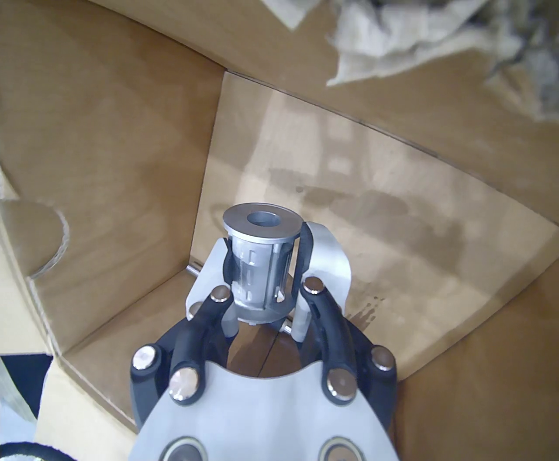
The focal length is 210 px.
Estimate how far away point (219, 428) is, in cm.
4.9
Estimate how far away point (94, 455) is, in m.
0.140
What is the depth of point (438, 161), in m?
0.141
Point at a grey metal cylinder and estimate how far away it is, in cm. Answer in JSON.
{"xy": [263, 232], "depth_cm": 10.5}
